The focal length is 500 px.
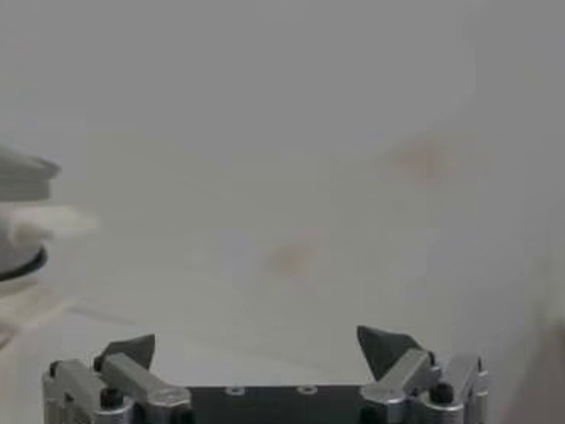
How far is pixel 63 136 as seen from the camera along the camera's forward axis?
68.7cm

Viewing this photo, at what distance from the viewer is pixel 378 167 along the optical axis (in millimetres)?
711

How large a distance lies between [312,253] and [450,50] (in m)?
0.33

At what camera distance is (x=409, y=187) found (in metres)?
0.72

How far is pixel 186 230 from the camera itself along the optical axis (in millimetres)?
695

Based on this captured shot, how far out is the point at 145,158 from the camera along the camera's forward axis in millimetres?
699

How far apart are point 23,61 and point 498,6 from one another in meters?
0.66

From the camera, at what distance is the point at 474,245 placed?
0.73 m

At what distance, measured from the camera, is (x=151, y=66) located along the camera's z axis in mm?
693

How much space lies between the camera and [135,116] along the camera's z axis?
0.69m

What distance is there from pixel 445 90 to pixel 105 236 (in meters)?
0.51

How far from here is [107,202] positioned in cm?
69.1

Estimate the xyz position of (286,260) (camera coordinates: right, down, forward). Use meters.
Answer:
(0.003, 0.069, 0.708)

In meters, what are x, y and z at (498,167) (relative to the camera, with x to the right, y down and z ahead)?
(0.298, -0.061, 0.725)

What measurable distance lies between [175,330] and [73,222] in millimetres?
399

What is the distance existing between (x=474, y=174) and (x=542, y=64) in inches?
6.83

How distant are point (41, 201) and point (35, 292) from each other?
0.213 feet

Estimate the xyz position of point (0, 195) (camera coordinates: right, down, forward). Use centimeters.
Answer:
(-17.6, -1.1, 29.7)
